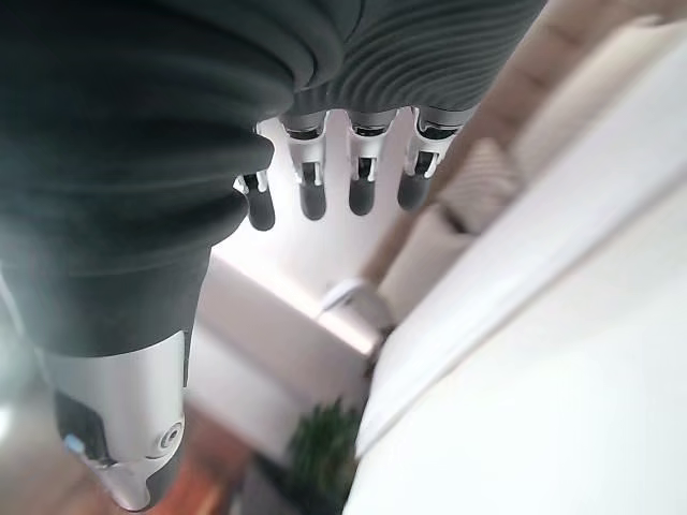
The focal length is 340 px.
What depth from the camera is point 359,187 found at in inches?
7.18

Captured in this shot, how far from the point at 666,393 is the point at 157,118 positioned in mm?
652

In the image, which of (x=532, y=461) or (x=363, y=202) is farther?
(x=532, y=461)

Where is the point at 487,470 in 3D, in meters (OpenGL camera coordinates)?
(0.313, -0.383, -0.654)

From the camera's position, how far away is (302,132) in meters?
0.137

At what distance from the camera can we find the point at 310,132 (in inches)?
5.42

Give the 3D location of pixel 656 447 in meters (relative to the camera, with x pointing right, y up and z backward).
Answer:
(0.416, -0.222, -0.418)

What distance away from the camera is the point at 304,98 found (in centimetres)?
10.0

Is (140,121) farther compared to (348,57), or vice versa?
(348,57)

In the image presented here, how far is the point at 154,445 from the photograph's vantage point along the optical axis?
0.071 meters

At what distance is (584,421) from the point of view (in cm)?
53.3

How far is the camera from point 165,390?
6.8 centimetres

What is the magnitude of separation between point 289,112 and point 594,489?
61.9 centimetres

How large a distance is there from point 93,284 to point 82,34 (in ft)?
0.105

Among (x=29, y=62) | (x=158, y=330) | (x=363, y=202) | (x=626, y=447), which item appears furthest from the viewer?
(x=626, y=447)

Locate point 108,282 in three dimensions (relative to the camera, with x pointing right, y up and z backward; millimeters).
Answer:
(-33, -2, -51)

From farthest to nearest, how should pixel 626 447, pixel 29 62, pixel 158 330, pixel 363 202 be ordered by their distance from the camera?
pixel 626 447, pixel 363 202, pixel 158 330, pixel 29 62

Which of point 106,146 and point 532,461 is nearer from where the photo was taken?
point 106,146

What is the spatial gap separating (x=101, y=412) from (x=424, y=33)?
0.096m

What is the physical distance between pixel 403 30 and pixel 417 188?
0.399 ft

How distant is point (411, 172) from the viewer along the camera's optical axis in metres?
0.168

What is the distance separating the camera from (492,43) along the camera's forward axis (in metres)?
0.070
